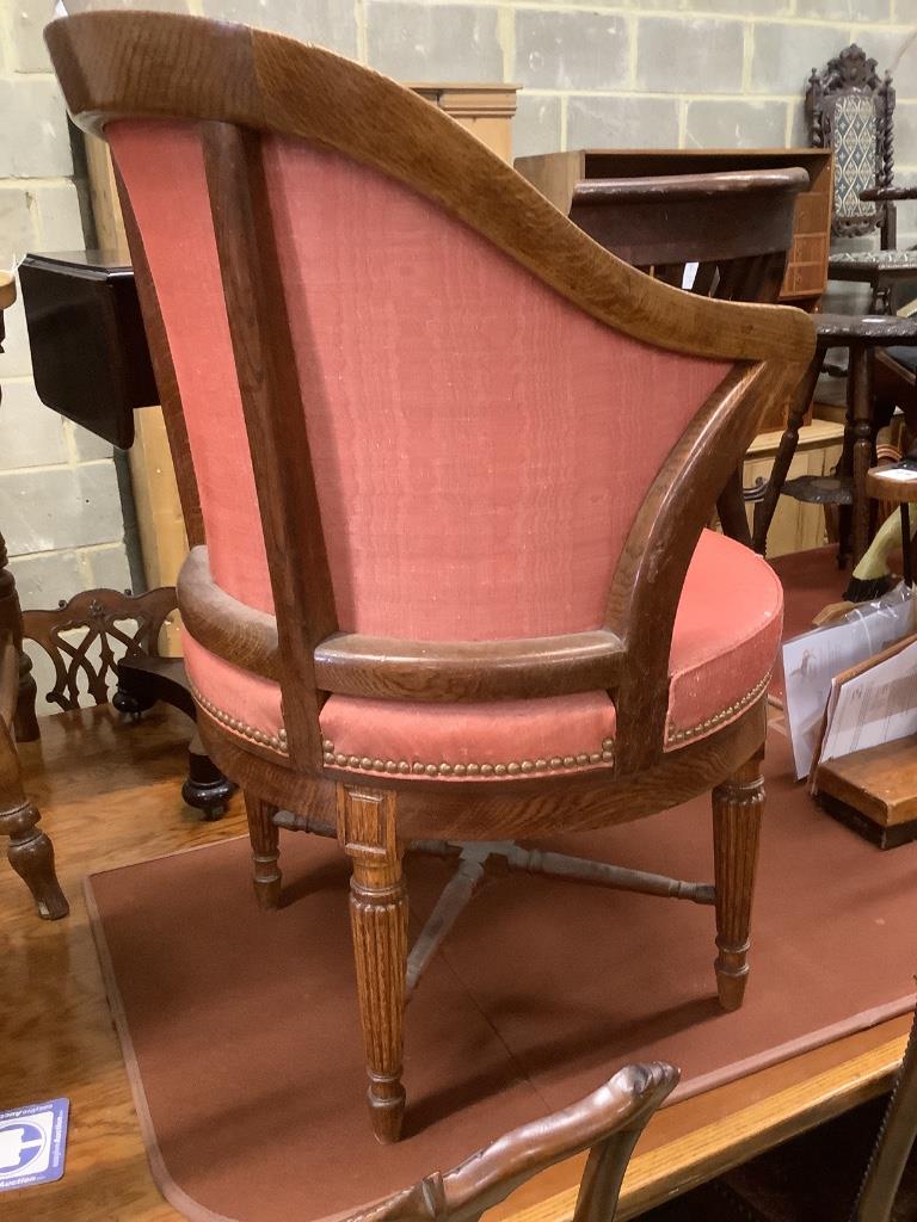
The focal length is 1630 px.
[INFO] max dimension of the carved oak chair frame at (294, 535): 0.90 m
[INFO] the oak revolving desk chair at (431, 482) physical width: 0.56 m
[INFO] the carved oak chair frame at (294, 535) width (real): 0.55 m
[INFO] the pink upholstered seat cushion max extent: 0.48 m
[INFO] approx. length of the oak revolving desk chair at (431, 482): 0.90 m
